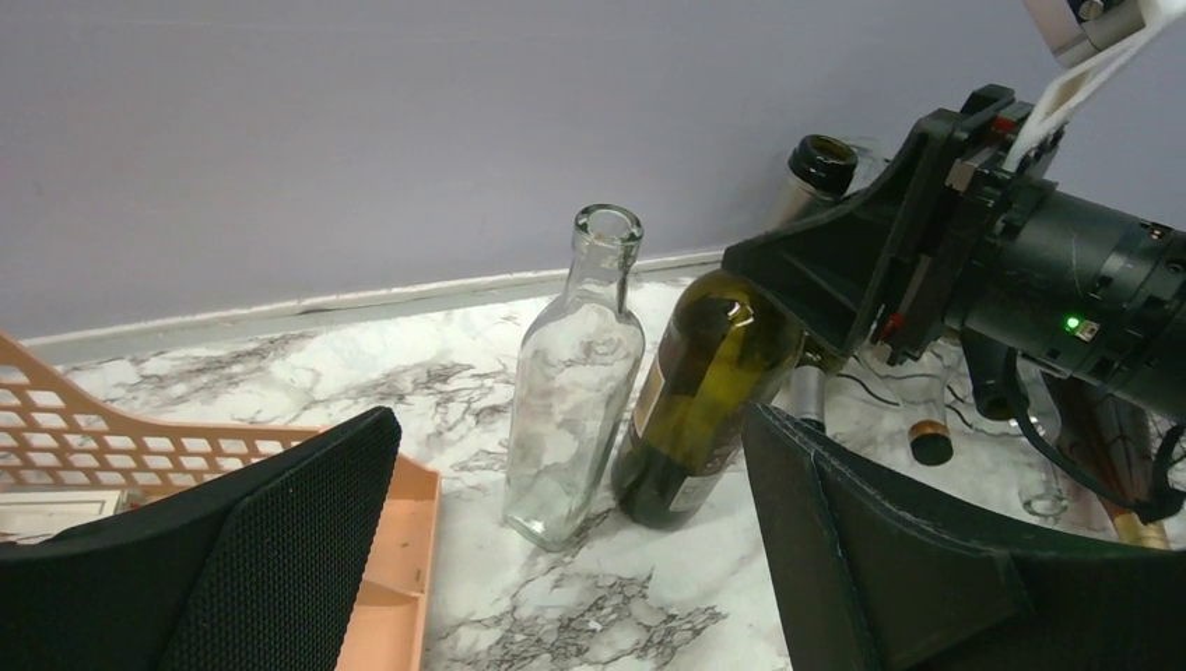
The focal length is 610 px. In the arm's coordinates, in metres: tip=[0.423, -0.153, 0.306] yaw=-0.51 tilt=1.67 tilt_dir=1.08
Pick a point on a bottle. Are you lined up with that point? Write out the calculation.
Bottle: pixel (582, 341)
Spot straight below the gripper: below the picture
Offset right in the picture ~ 0.014 m
Offset up in the picture ~ 0.113 m
Picture right, in the arm's axes = (cos(yaw), sin(yaw)) = (cos(-0.51), sin(-0.51)) = (0.873, -0.488)
Picture up, in the arm's axes = (-sin(yaw), cos(yaw)) = (0.488, 0.873)
Move = offset right * picture right + offset up * picture up = 0.014 * (0.873, -0.488) + 0.113 * (0.488, 0.873) = (0.067, 0.092) m
Target = tip + move = (0.423, -0.153) + (0.067, 0.092) = (0.490, -0.061) m
Length of the move = sqrt(0.067**2 + 0.092**2) = 0.114 m
Lined up (within 0.02 m)? 0.114 >= 0.02, so no
